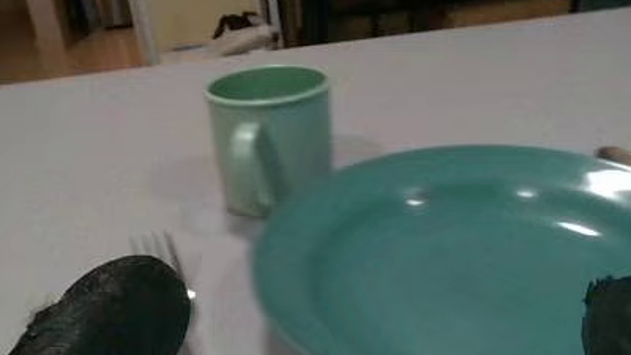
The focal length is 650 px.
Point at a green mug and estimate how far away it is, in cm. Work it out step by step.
Pixel: (270, 111)
Edge pixels: (215, 148), (330, 130)
Size in pixels = √((330 − 215)² + (148 − 130)²) = 116 px
Physical size ≈ 7.2 cm
Distance from the camera = focal length × physical size / size in pixels = 650 × 7.2 / 116 = 40.3 cm
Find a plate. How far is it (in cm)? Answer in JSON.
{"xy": [428, 273], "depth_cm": 33.0}
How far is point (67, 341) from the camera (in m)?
0.072
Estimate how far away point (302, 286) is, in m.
0.305
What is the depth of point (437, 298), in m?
0.312
